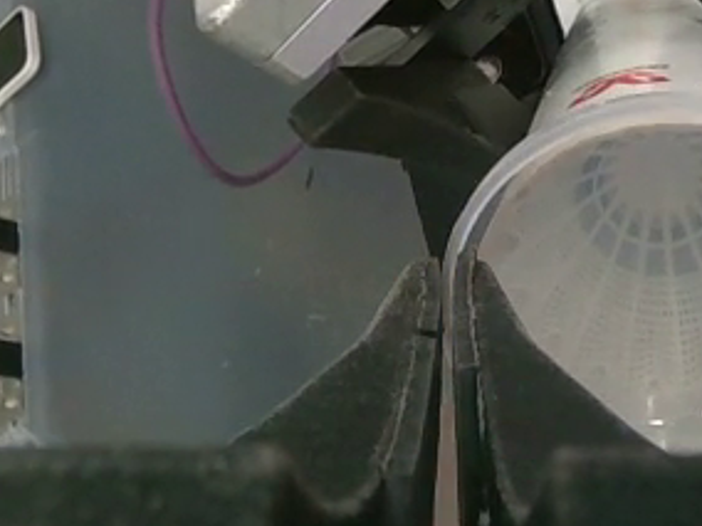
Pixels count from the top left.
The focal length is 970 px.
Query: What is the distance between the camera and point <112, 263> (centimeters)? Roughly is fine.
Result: 77
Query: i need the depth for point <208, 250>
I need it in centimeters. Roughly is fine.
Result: 71
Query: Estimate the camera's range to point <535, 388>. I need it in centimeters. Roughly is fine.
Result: 9
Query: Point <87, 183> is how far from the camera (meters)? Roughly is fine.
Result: 0.81
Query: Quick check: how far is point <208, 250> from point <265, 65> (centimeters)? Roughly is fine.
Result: 53
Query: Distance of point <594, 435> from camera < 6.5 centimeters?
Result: No.
